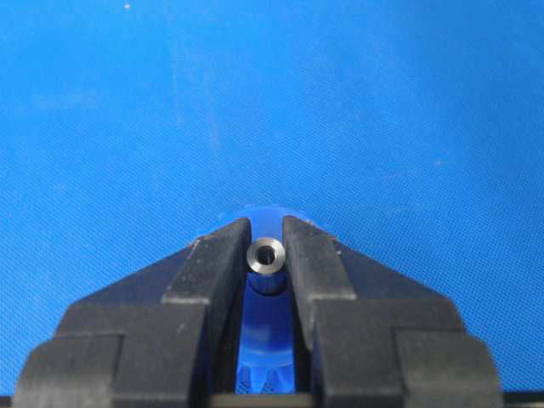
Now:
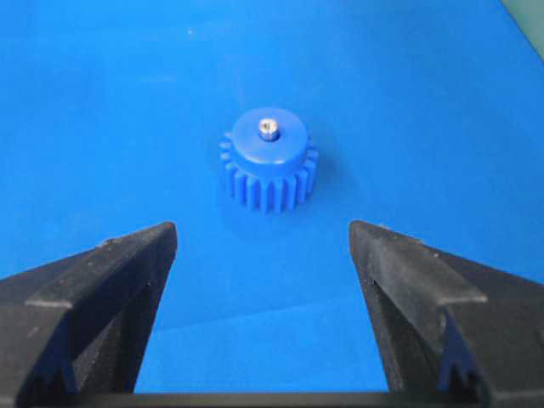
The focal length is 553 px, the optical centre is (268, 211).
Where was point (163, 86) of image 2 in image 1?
[74, 116]
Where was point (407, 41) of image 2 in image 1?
[497, 27]
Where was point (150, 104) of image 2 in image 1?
[49, 154]
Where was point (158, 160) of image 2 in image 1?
[57, 280]
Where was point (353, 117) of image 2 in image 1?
[413, 183]
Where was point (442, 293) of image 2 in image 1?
on the gripper
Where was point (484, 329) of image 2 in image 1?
on the gripper
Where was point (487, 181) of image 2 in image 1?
out of view
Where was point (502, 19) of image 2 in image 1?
out of view
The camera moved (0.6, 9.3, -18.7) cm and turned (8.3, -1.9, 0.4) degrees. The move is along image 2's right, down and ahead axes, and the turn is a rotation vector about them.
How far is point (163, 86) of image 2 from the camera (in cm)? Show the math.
In image 1: (74, 116)
Lens distortion: small
With the camera's turn undone = (74, 116) rotated by (-8.3, 1.9, -0.4) degrees = (97, 199)
Shift in y = 199 - 86 = 113 px
Pixels from centre = 199 - 211 = -12 px
Depth = (focal length * move down - pixels from centre * move ahead) / shift = (553 * 9.3 - (-12) * (-18.7)) / 113 = (5142.9 - 224.4) / 113 = 4918.5 / 113 = 43.5 cm
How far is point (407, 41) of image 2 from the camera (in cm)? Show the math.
In image 1: (497, 27)
Lens distortion: small
With the camera's turn undone = (497, 27) rotated by (-8.3, 1.9, -0.4) degrees = (509, 109)
Shift in x = 509 - 407 = 102 px
Pixels from centre = 509 - 268 = 241 px
Depth = (focal length * move right - pixels from centre * move ahead) / shift = (553 * 0.6 - 241 * (-18.7)) / 102 = (331.8 - (-4506.7)) / 102 = 4838.5 / 102 = 47.4 cm
